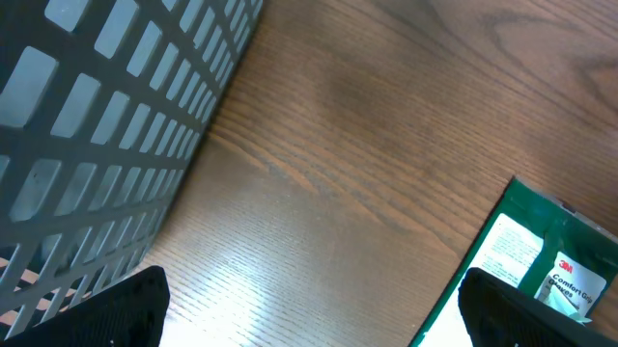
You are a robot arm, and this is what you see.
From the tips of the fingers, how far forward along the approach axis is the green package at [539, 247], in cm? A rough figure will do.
~19 centimeters
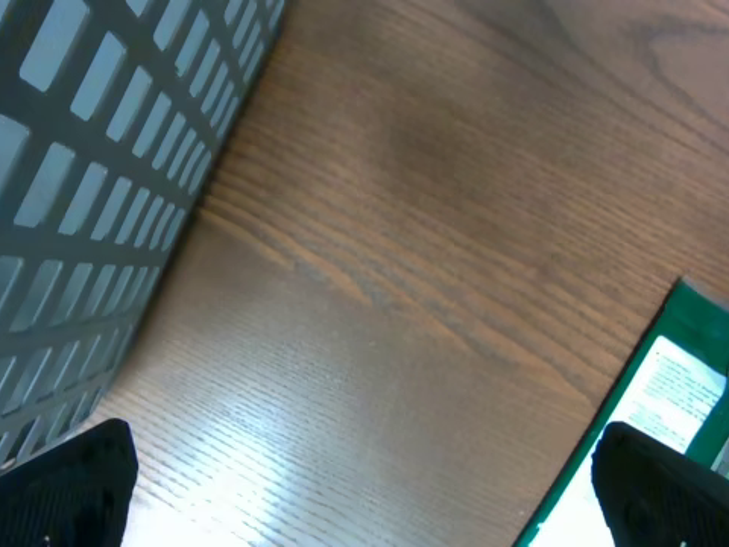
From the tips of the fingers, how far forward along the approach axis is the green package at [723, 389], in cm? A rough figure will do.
~19 centimeters
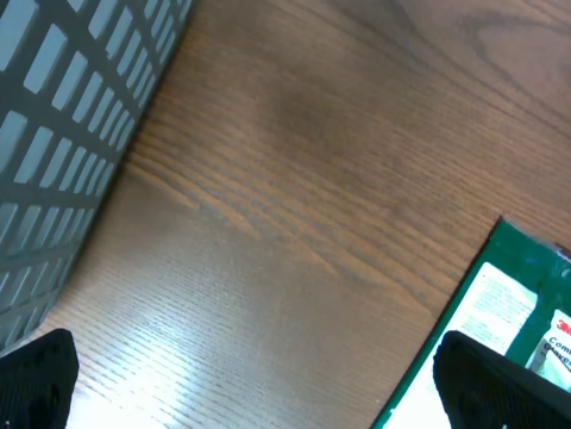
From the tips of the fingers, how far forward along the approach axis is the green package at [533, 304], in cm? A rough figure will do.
~18 centimeters
